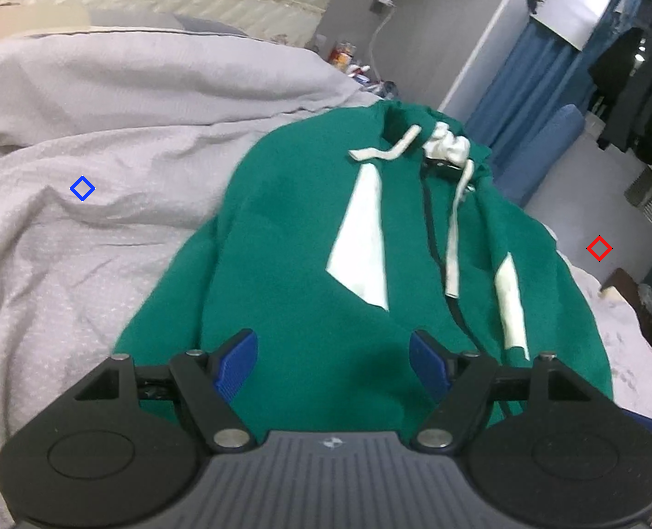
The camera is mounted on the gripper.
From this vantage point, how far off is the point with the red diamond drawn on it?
Roughly 1820 mm
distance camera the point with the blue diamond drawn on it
Roughly 204 mm
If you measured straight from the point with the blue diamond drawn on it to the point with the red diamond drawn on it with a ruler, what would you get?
Roughly 2617 mm
